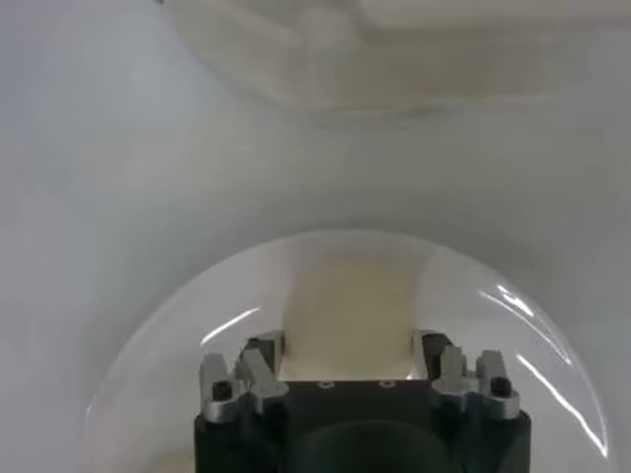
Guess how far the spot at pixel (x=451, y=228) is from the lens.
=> 26.0 centimetres from the camera.
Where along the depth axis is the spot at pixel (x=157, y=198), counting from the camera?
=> Around 26.0 centimetres.
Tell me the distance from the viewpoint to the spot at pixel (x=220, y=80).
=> About 26.3 centimetres.
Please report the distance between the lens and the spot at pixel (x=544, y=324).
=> It's 24.3 centimetres away.
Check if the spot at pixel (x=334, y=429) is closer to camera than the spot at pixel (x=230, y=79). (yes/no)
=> Yes
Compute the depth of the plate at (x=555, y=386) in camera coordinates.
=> Depth: 24.8 centimetres.
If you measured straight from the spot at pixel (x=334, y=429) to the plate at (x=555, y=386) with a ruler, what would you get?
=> The distance is about 18.4 centimetres.
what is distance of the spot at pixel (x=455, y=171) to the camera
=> 26.2 centimetres from the camera.
